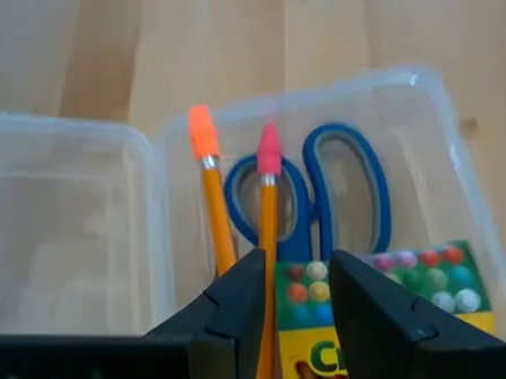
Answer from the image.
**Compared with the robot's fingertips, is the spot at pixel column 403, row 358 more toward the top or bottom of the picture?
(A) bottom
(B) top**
(A) bottom

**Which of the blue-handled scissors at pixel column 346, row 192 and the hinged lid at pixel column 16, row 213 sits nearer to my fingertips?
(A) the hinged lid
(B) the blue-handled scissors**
(B) the blue-handled scissors

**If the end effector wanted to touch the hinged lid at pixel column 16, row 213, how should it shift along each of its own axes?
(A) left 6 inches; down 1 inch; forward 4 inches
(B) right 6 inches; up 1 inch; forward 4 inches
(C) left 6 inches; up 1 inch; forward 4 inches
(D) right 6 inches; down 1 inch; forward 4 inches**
(A) left 6 inches; down 1 inch; forward 4 inches

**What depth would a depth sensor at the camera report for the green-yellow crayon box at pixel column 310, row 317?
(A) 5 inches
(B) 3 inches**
(A) 5 inches

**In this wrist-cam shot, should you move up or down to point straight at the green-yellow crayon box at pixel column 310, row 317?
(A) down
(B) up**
(A) down

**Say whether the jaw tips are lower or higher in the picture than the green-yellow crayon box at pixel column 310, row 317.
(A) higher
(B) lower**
(A) higher

